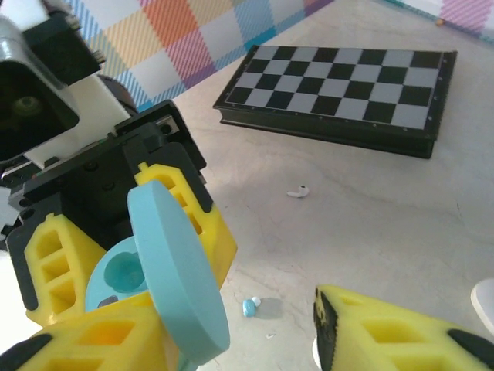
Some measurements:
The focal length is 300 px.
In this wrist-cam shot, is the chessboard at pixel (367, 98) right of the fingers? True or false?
True.
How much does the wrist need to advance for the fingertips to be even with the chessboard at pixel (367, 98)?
403 millimetres.
